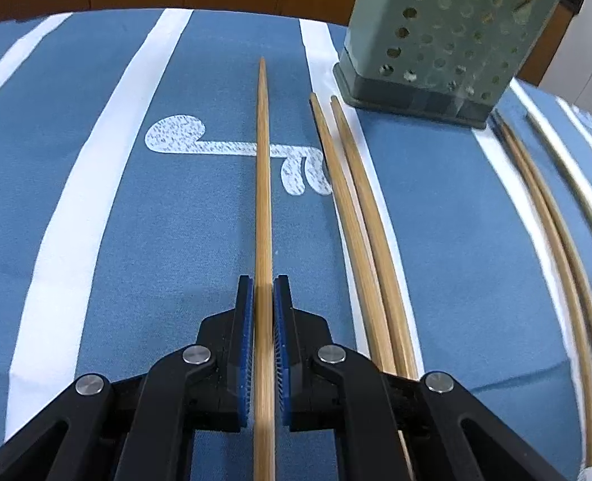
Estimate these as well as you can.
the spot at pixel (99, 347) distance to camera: 4.2 inches
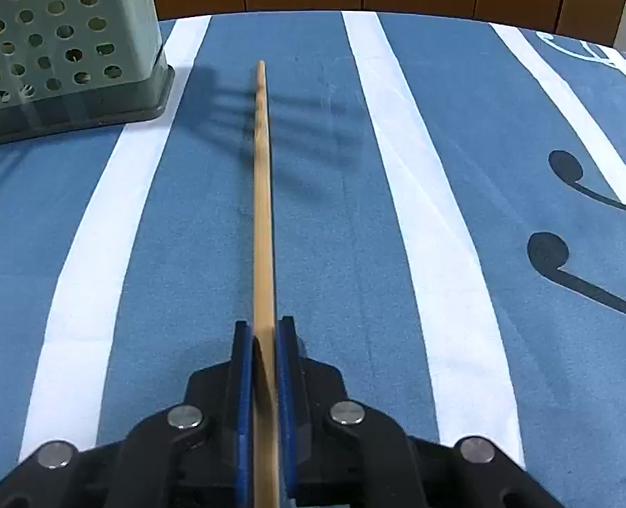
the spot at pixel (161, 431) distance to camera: 2.6 inches
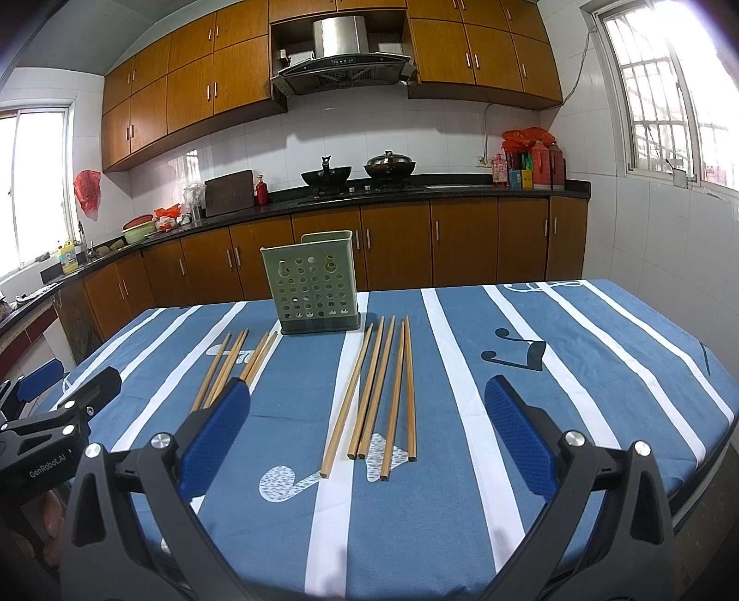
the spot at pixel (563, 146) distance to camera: 60.1 inches
